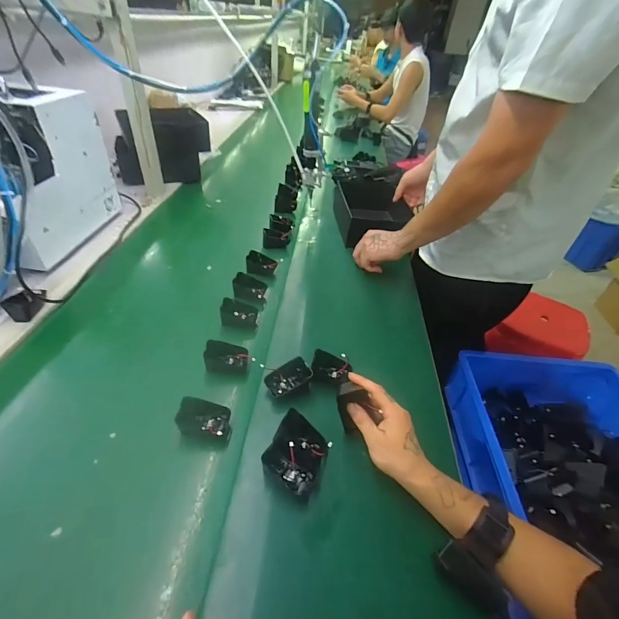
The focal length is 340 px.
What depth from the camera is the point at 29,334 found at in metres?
0.560

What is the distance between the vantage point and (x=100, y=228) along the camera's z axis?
0.811 m

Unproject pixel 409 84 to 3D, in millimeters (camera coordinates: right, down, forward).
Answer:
(542, -1228, 1865)

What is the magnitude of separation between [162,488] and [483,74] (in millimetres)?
813

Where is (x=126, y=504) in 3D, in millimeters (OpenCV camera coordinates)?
(-249, 264, 464)

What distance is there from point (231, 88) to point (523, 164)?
2.087 m

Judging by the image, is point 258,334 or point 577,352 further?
point 577,352

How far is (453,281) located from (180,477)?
672 mm

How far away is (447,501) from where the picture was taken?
391 millimetres

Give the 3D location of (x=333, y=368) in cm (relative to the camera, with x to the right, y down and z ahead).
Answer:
(3.9, 9.6, 55.9)

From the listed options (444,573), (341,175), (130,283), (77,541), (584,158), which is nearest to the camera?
(444,573)

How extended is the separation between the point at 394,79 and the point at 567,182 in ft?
5.667

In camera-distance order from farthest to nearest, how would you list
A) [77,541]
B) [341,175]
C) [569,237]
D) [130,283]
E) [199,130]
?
1. [341,175]
2. [199,130]
3. [130,283]
4. [569,237]
5. [77,541]

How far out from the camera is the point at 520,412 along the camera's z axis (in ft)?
2.824

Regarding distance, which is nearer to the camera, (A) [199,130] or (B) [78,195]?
(B) [78,195]

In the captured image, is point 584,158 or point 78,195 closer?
point 584,158

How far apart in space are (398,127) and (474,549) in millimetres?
2191

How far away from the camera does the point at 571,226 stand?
1.964 feet

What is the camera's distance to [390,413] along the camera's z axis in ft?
1.444

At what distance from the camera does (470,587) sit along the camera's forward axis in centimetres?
35.5

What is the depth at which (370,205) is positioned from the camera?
1109 millimetres

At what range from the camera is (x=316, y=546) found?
15.21 inches

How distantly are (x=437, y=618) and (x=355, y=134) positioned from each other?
1.695 m
